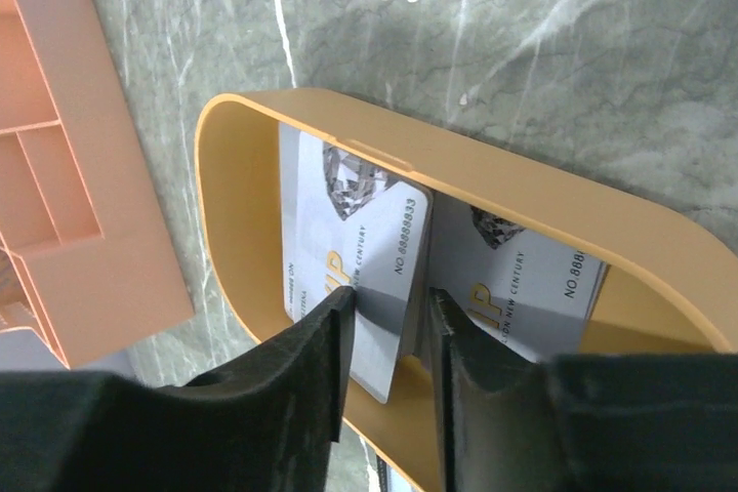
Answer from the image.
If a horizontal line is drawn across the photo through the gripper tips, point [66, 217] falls above it.
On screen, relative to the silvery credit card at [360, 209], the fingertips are lower.
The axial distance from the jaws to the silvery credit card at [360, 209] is 0.015 m.
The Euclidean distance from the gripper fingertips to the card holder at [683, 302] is 0.094 m.
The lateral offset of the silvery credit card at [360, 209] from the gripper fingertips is 0.009 m to the left.
